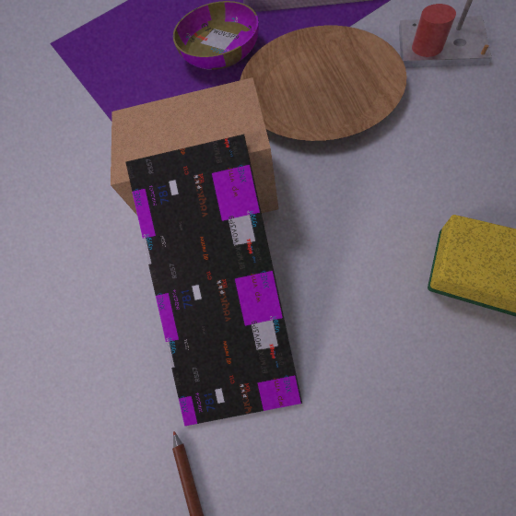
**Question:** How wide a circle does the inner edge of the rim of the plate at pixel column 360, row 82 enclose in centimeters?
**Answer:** Roughly 17.8 cm.

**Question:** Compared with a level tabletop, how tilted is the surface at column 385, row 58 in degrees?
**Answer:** Roughly 25 degrees.

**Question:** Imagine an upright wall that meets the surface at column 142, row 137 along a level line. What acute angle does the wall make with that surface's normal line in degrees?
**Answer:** Roughly 0 degrees.

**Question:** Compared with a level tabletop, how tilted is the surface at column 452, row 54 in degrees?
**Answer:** Roughly 2 degrees.

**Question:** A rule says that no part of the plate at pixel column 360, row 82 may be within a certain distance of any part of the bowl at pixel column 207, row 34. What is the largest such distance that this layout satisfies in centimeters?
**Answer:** Roughly 0.7 cm.

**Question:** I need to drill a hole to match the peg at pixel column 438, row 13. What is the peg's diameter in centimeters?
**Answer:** Roughly 3.3 cm.

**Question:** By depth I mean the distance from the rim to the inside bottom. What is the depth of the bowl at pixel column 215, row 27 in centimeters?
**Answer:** Roughly 2.3 cm.

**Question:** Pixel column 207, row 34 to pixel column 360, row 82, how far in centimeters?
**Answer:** Roughly 21.8 cm.

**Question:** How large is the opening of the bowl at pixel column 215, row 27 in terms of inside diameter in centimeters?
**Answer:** Roughly 10.3 cm.

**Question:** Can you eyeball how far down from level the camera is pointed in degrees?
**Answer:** Roughly 65 degrees.

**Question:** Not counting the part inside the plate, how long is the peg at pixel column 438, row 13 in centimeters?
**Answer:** Roughly 3.5 cm.

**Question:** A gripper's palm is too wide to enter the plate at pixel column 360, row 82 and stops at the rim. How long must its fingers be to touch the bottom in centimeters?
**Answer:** Roughly 1.1 cm.

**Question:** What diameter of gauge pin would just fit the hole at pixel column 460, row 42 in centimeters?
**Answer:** Roughly 1.4 cm.

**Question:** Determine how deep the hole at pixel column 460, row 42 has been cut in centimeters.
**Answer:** Roughly 0.5 cm.

